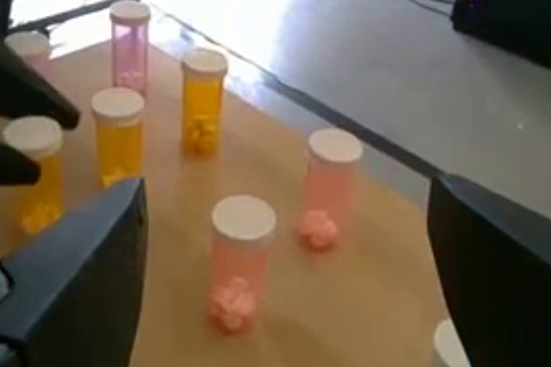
Can you tell how far the pink bottle near (335, 147) is from the camera?
[A] 12.5 inches [B] 7.0 inches [C] 3.9 inches
[A]
Does a 0.4 inches opening suffice to grasp the pink bottle near (335, 147) across its width?
[A] Yes [B] No
[B]
